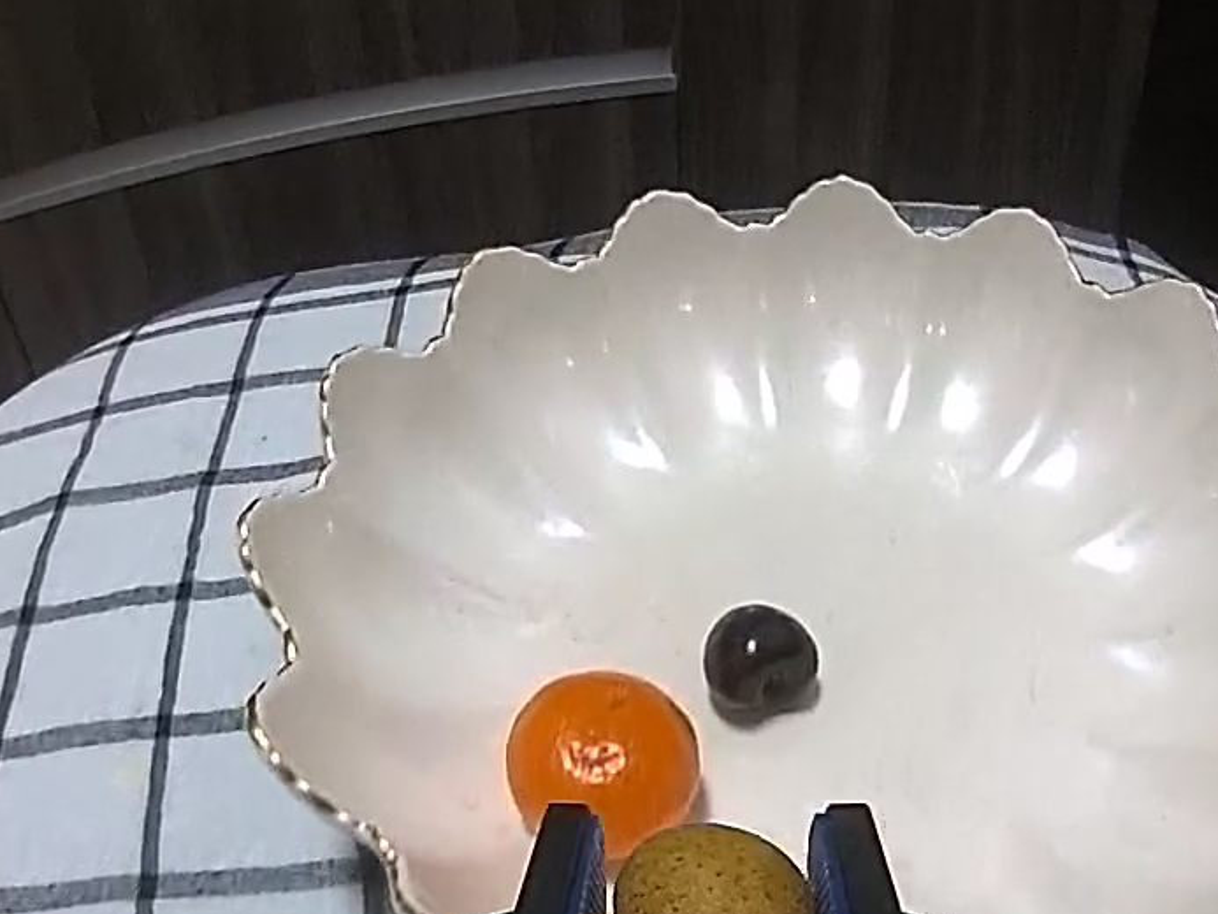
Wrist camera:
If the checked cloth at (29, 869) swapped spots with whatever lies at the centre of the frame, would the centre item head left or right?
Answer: left
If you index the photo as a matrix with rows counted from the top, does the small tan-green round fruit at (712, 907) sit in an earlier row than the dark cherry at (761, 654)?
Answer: no
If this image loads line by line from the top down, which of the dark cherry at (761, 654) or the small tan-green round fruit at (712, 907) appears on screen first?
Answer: the dark cherry
